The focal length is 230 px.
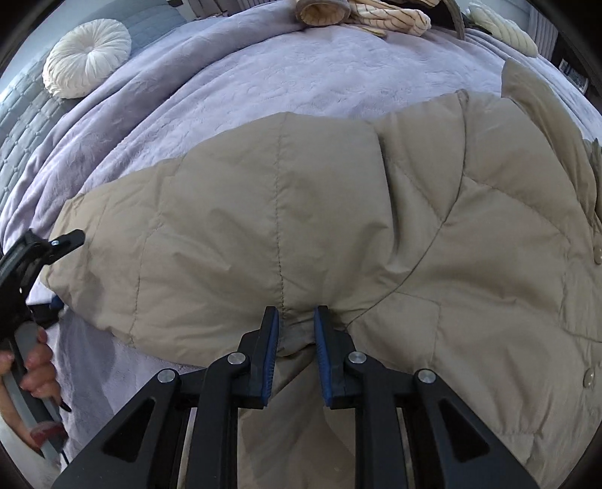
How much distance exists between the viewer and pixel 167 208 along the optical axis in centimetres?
14.5

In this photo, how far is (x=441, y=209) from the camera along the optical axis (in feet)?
0.334

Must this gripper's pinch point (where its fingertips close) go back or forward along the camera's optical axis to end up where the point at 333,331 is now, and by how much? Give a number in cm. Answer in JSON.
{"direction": "back", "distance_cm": 4.0}

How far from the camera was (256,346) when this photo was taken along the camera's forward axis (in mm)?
82

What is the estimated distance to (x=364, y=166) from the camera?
10.8 cm

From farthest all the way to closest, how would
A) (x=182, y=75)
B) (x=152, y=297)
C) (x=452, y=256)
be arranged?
(x=182, y=75) → (x=152, y=297) → (x=452, y=256)

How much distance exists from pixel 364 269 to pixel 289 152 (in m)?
0.076

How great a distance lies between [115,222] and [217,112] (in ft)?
0.544

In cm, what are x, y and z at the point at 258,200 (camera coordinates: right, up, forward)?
(-1.9, 2.9, 11.7)

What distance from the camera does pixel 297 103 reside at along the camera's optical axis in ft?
0.622

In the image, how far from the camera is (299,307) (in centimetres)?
10.6

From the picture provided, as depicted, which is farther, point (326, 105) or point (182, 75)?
point (182, 75)

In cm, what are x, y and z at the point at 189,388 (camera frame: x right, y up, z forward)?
(-3.6, -4.5, 6.4)

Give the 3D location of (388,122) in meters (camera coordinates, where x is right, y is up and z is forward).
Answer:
(0.061, 0.088, 0.124)

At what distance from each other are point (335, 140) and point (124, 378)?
22.8 cm

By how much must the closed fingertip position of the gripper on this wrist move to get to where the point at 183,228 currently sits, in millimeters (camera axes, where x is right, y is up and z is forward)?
(-69, 54, 1)

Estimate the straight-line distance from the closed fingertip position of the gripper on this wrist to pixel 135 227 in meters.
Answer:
0.140

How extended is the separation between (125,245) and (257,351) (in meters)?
0.141

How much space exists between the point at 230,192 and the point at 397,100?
0.567 feet

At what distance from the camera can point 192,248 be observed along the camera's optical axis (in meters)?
0.120

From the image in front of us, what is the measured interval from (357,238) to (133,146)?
323mm

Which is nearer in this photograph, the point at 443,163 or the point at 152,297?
the point at 443,163

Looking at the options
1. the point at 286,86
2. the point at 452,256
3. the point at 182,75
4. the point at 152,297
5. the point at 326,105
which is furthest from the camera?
the point at 182,75

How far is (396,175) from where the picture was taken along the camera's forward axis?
116 millimetres

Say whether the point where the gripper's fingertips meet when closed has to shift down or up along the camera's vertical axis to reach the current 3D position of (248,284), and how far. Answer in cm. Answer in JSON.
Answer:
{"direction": "up", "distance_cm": 2.3}

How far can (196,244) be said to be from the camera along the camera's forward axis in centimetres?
12.1
